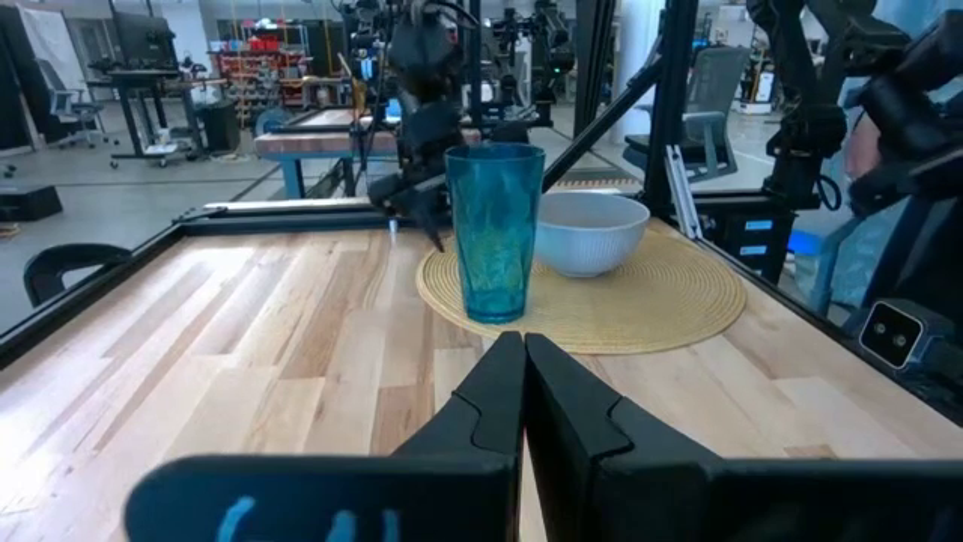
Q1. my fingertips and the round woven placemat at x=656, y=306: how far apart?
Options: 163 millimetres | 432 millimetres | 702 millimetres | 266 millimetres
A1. 432 millimetres

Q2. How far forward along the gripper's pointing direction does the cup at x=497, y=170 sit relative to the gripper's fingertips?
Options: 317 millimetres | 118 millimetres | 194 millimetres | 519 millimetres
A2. 317 millimetres

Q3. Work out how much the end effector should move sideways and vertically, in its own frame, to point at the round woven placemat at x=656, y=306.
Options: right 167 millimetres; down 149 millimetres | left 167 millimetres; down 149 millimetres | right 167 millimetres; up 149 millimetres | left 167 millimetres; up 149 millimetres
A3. right 167 millimetres; down 149 millimetres

